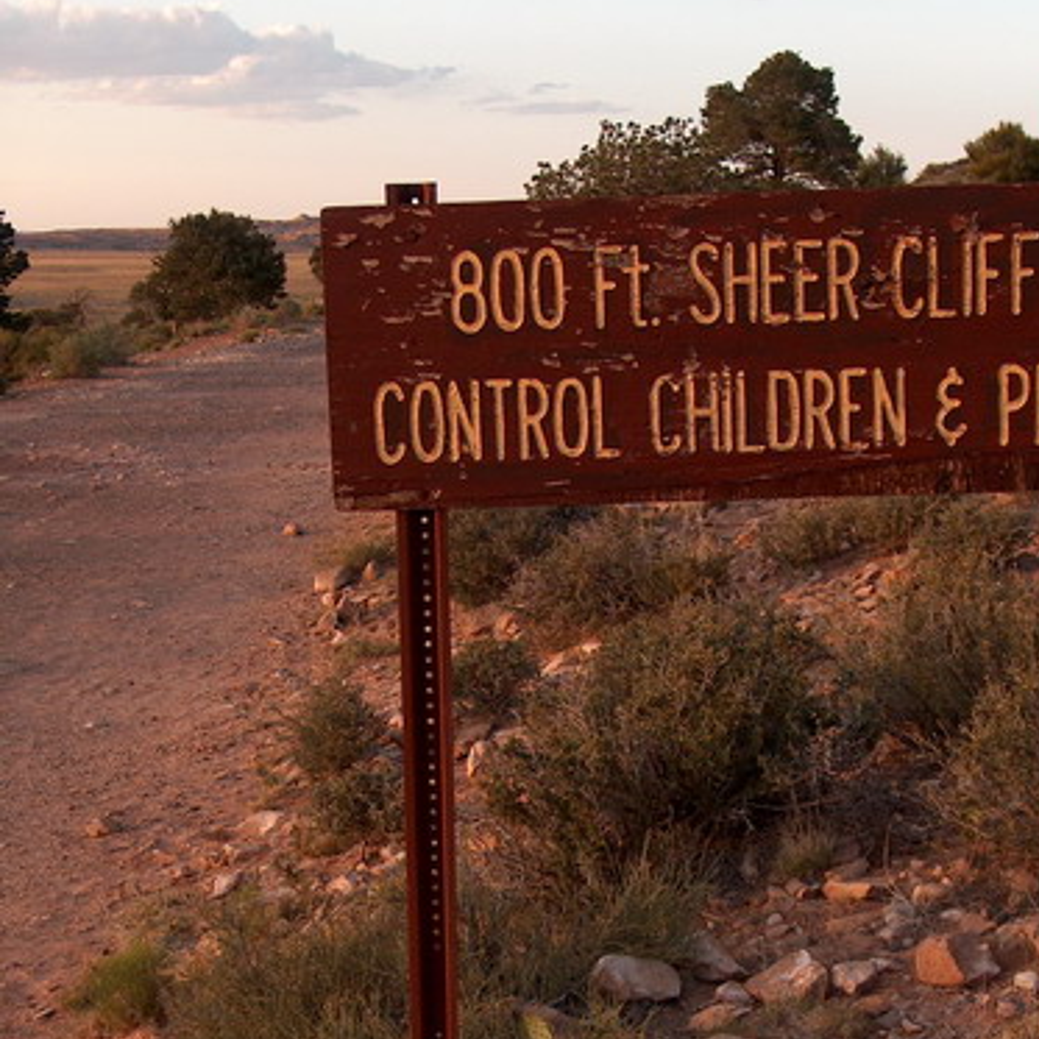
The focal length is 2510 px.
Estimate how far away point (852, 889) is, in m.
5.196
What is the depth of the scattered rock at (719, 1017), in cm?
474.2
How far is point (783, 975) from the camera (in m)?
4.777
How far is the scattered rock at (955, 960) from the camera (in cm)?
463.0
